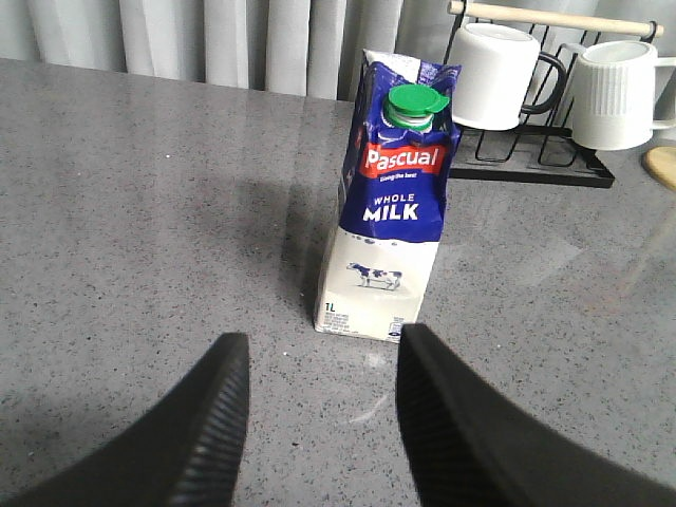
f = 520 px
> Which is farther out, the green cap or the cup @ (499, 55)?
The cup.
> how wide the green cap is in cm? Round it.
3 centimetres.
